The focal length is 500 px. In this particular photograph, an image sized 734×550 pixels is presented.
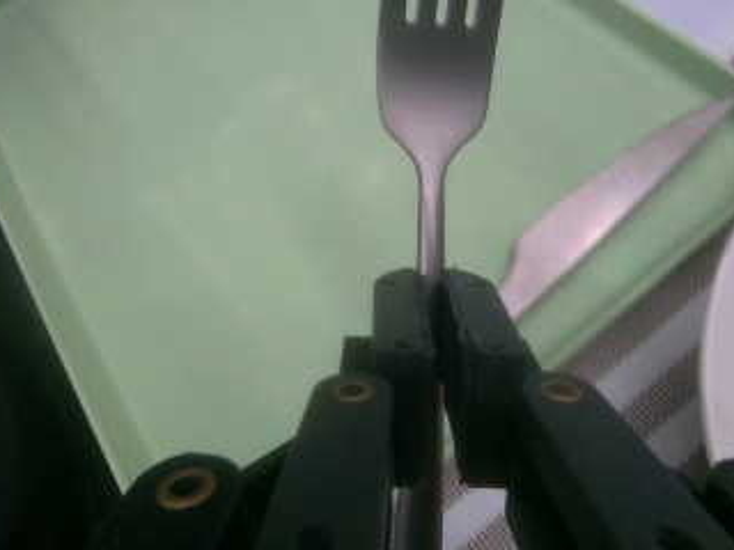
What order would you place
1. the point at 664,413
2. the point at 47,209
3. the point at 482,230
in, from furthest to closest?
the point at 47,209
the point at 482,230
the point at 664,413

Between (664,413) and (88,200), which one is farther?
(88,200)

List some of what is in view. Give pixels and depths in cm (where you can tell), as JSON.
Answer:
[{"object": "knife", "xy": [608, 195], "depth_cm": 18.2}, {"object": "green tray", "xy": [184, 195], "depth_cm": 23.4}, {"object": "fork", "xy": [434, 79]}]

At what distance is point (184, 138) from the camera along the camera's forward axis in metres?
0.246

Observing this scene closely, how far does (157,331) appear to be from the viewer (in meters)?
0.214

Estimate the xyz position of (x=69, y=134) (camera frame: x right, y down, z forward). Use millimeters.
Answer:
(-155, -74, 265)

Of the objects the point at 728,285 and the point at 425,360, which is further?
the point at 728,285

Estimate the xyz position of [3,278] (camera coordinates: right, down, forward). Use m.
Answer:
(-0.217, 0.002, 0.304)

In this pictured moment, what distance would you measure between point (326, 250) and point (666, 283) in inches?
5.03

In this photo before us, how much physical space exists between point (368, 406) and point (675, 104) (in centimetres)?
19.3

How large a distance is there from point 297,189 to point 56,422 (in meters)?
0.161

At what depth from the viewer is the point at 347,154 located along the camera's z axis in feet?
0.724

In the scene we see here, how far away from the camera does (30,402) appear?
0.247 metres

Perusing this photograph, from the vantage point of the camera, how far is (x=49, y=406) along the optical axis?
9.63 inches

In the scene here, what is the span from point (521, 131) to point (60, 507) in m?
0.259

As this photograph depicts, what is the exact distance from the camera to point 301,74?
242 millimetres

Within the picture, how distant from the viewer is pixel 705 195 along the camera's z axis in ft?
0.579

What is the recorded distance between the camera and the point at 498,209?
0.195m
